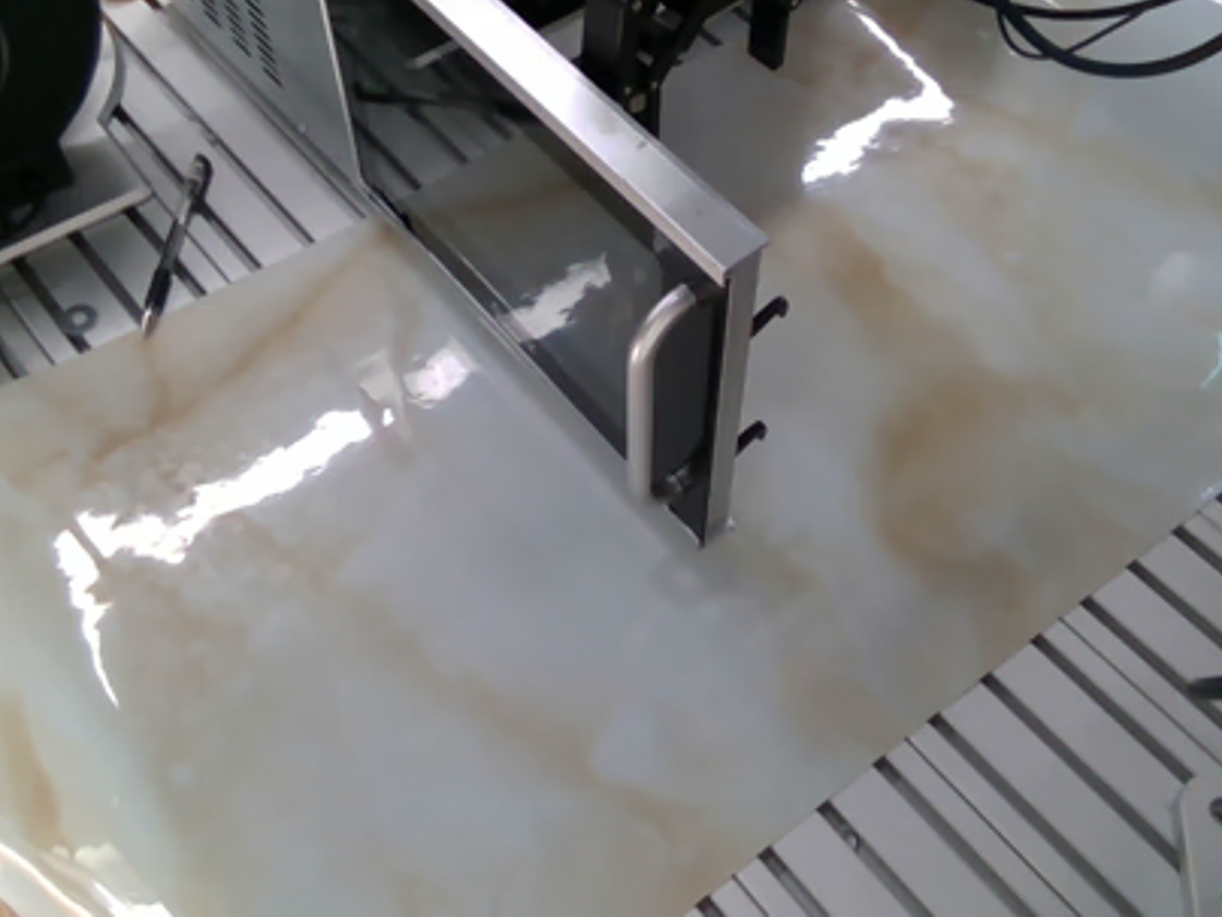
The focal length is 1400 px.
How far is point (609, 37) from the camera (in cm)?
65.3
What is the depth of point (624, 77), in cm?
66.6
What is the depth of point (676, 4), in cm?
66.5
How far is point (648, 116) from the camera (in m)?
0.708
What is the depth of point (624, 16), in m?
0.639
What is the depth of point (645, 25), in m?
0.679
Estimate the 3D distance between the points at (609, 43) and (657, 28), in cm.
3.2
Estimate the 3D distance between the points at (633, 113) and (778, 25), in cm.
9.7
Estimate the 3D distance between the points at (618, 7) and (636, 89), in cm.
5.9
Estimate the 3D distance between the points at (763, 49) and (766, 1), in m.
0.030
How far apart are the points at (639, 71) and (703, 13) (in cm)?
4.1
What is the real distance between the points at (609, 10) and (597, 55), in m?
0.035
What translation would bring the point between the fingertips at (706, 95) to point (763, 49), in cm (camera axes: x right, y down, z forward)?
3.1, -2.7, 1.2
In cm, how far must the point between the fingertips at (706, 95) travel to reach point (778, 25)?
5.2
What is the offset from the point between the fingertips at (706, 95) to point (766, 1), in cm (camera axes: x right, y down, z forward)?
3.1, -4.7, -1.1
